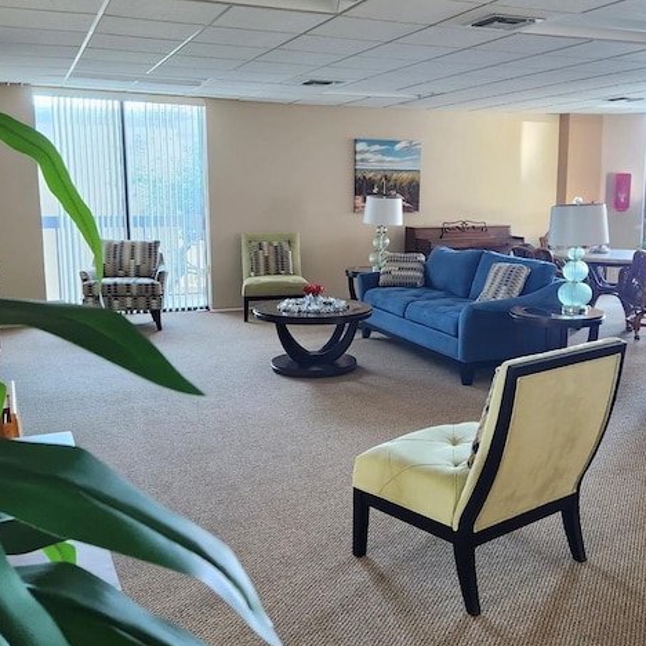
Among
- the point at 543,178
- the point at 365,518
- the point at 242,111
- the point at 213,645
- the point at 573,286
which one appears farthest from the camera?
the point at 543,178

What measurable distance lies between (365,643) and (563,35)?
12.9 feet

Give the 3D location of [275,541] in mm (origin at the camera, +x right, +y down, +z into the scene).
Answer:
(-198, 924, 3165)

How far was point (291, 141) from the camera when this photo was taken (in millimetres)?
8846

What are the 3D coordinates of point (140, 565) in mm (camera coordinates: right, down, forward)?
(-734, 976, 3057)

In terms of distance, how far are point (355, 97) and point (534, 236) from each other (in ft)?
12.2

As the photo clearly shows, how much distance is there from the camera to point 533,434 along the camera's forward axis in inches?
98.2

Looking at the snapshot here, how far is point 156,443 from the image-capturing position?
436 cm

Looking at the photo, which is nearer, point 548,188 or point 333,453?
point 333,453

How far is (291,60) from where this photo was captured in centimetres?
570

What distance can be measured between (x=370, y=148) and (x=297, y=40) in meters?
4.29

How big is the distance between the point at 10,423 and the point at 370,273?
4761 millimetres

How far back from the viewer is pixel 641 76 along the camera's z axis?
6.34m

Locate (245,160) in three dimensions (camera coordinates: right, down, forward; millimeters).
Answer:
(-912, -1908, 8662)

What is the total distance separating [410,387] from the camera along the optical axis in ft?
18.0

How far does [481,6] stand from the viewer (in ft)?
13.1

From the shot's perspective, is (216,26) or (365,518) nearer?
(365,518)

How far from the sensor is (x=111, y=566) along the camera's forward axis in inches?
84.4

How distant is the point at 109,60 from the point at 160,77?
1.01m

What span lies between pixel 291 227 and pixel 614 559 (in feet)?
21.8

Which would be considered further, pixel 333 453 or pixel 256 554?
pixel 333 453

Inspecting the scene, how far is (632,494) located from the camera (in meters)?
3.55

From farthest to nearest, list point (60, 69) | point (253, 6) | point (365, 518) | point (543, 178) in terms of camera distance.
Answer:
1. point (543, 178)
2. point (60, 69)
3. point (253, 6)
4. point (365, 518)
